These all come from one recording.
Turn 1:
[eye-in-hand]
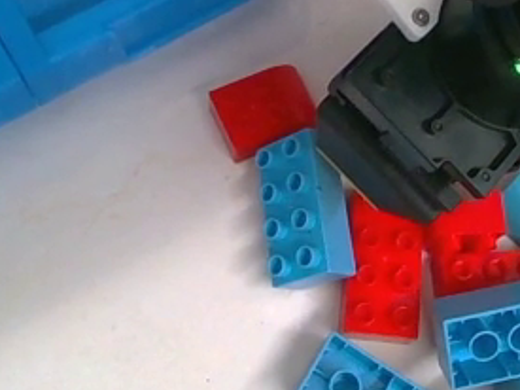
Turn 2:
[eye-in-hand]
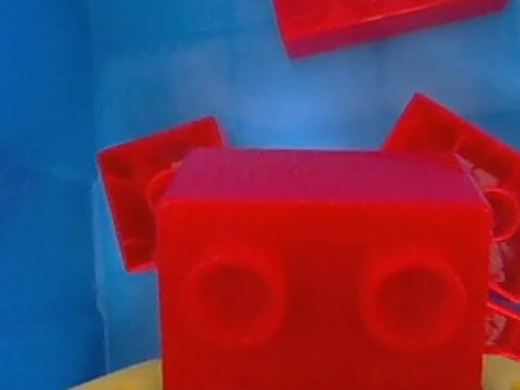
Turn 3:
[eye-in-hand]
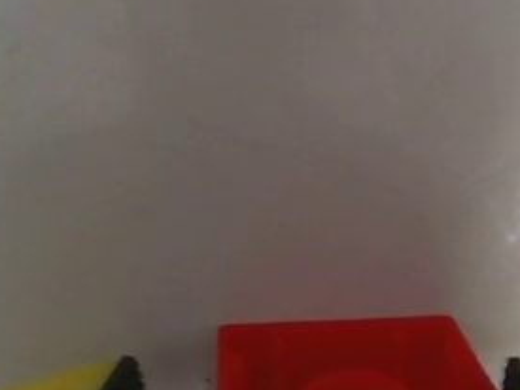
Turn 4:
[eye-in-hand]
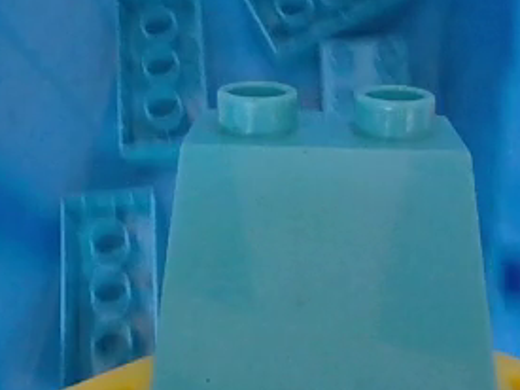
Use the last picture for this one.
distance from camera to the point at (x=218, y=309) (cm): 7.4
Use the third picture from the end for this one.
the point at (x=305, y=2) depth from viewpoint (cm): 19.4
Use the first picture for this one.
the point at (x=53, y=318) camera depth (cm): 32.9
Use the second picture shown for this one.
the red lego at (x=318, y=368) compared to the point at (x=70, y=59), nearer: red lego at (x=318, y=368)
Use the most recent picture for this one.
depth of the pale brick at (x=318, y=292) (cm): 7.5
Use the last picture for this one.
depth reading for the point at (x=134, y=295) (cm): 24.9
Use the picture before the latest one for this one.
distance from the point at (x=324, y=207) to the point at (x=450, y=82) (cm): 2.2
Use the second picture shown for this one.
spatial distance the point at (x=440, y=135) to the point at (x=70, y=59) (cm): 9.9
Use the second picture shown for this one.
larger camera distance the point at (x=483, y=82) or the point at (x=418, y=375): point at (x=483, y=82)
